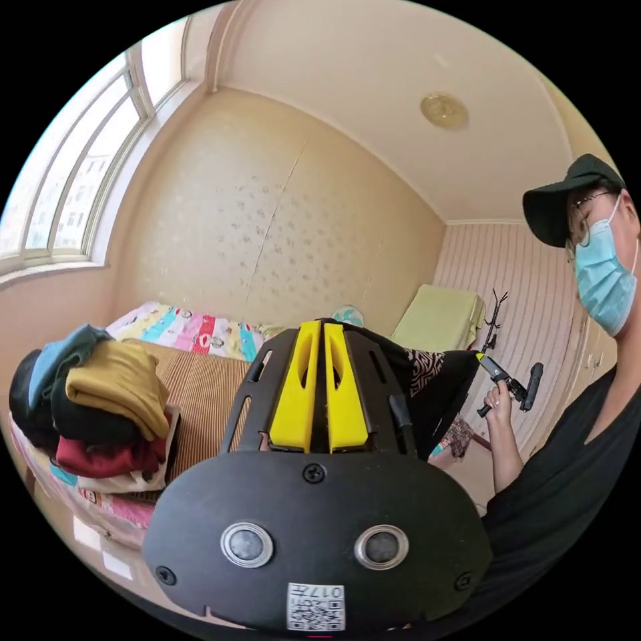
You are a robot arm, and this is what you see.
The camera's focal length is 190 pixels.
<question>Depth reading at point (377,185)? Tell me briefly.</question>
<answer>It's about 1.81 m away.</answer>
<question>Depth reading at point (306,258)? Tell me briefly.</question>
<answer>It's about 1.77 m away.</answer>
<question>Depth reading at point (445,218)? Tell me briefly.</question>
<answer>It's about 2.39 m away.</answer>
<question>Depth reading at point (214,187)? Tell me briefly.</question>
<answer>It's about 1.19 m away.</answer>
